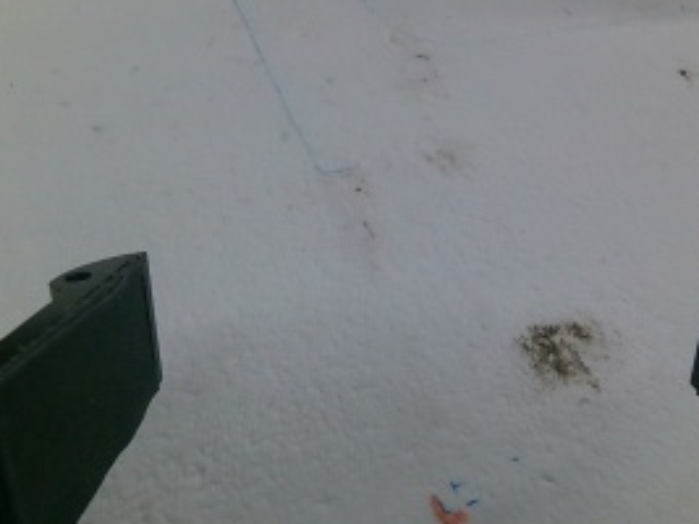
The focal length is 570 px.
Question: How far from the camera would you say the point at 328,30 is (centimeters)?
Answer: 22.6 cm

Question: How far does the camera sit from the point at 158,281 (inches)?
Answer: 6.1 in

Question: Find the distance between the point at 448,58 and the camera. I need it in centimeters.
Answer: 22.4 cm

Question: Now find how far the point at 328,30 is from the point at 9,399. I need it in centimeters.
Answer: 20.0 cm

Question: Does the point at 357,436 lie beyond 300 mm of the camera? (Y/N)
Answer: N

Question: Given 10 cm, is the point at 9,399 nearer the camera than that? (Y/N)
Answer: Y

